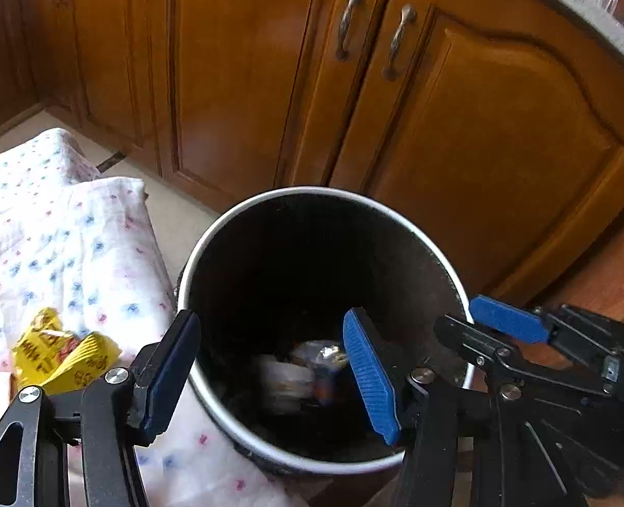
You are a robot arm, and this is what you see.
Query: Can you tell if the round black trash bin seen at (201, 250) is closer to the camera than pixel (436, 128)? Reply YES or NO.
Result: YES
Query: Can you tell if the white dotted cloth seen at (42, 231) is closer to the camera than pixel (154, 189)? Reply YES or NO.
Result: YES
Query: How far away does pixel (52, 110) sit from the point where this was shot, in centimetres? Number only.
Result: 90
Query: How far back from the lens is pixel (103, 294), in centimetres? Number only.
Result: 18
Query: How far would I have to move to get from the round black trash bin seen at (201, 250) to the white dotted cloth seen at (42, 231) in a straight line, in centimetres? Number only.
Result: 15
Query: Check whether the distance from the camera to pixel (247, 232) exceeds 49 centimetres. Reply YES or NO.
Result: NO
